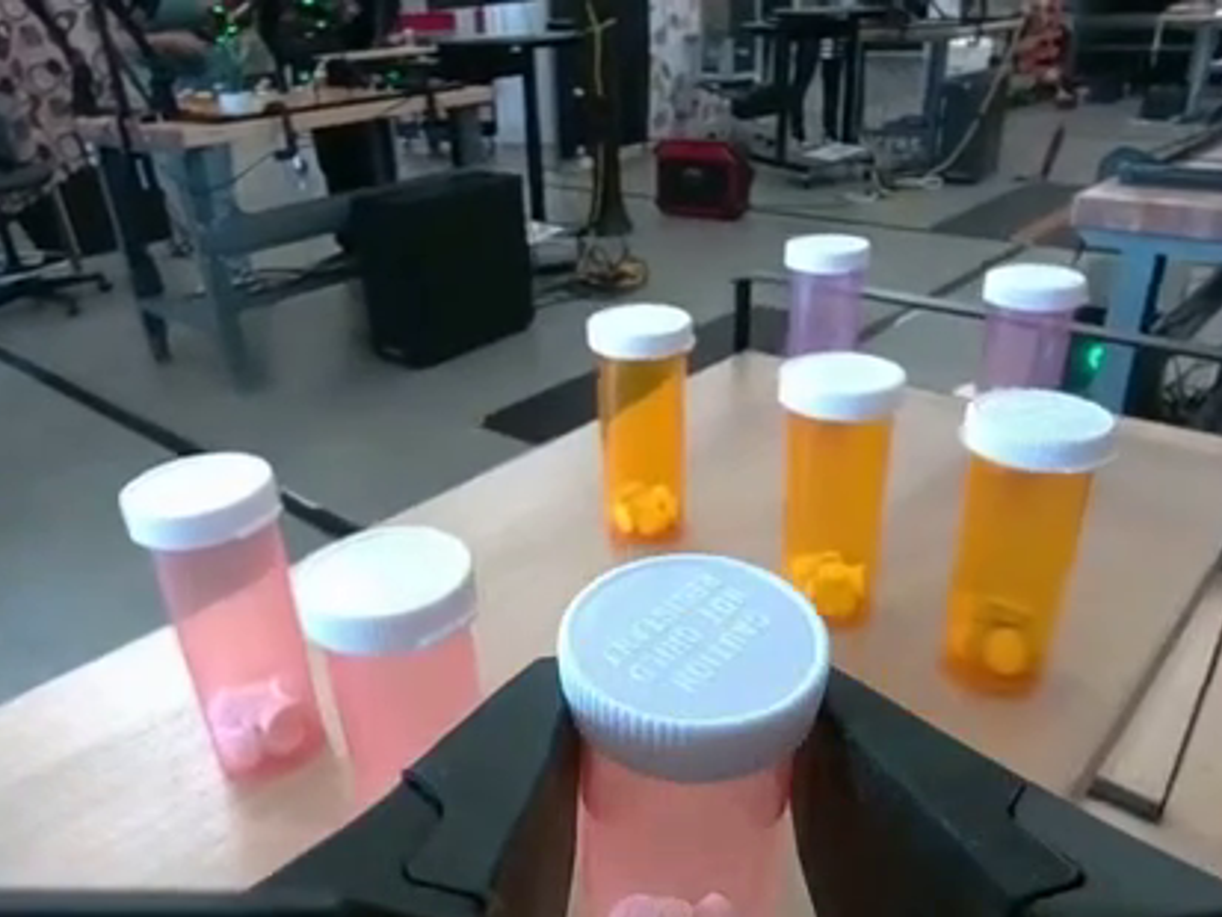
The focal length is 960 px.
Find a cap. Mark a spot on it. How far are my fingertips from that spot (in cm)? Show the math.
Where the fingertips would meet: at (698, 707), depth ≈ 11.0 cm
Cap: at (199, 501), depth ≈ 17.1 cm
Ahead = object depth - fingertip depth = 17.1 - 11.0 = 6.1 cm
Right of the fingertips ≈ -8.3 cm
Down from the fingertips ≈ -2.6 cm
Straight-line distance = √(ahead² + right² + down²) = √(6.1² + (-8.3)² + (-2.6)²) = 10.6 cm
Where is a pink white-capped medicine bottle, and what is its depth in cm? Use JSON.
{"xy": [693, 637], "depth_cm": 9.6}
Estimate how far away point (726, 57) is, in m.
5.074
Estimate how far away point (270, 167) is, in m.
3.132
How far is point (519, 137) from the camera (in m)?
4.195
